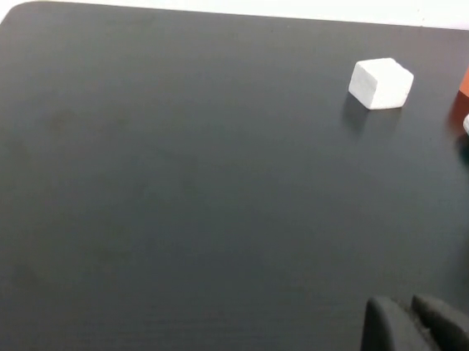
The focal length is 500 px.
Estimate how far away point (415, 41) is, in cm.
54.9
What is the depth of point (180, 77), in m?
0.427
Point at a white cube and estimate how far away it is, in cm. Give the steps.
Pixel: (382, 83)
Endpoints: (349, 84), (412, 84)
Apparent span = 412 − 349 = 63 px
Actual span ≈ 4.9 cm
Distance = focal length × actual span / apparent span = 500 × 4.9 / 63 = 38.9 cm
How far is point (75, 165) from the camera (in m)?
0.316
